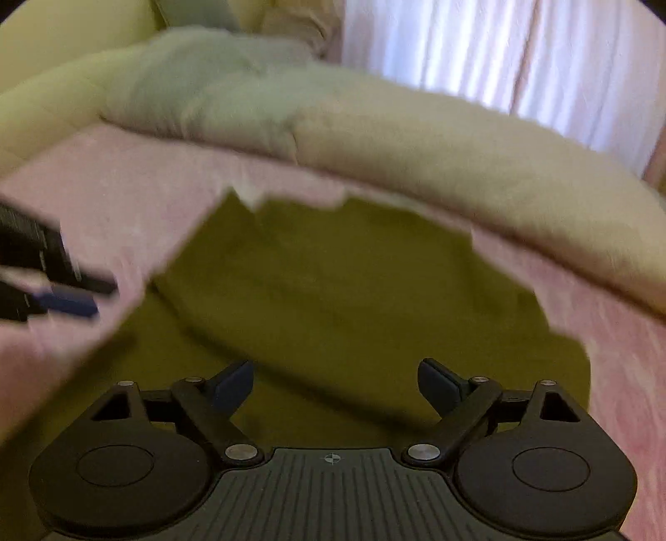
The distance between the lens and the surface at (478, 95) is 1.07 meters.
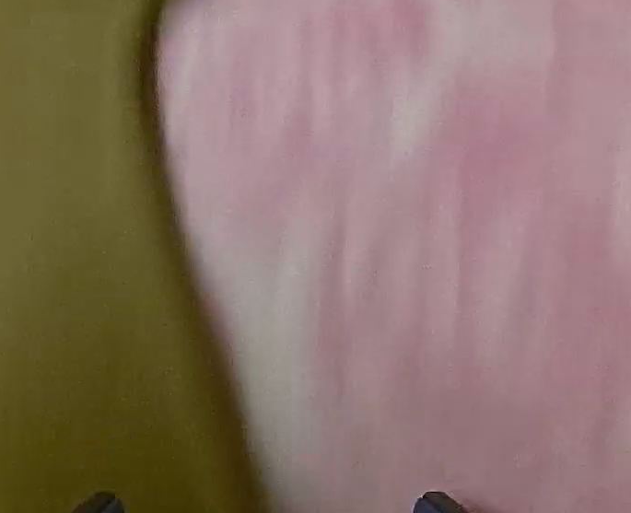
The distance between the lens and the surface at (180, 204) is 0.24 meters.
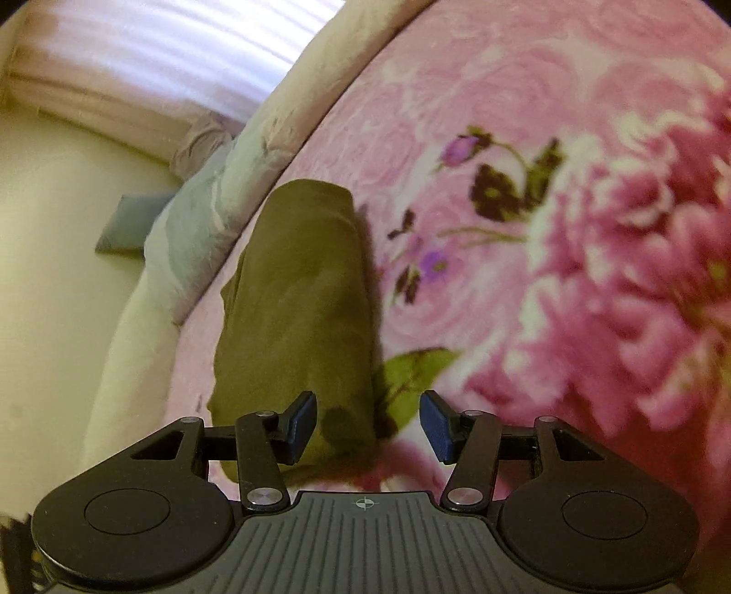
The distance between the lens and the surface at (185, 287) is 0.96 meters.
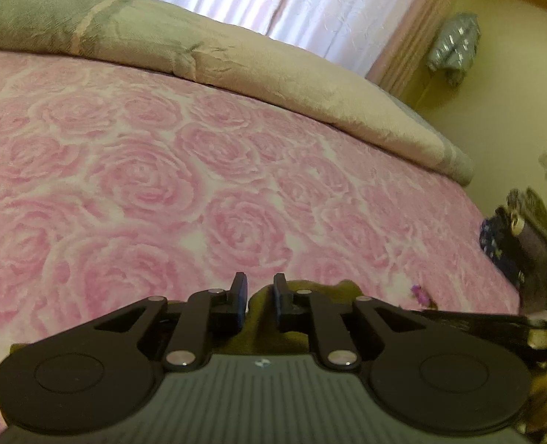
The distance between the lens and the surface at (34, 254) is 0.14 meters.
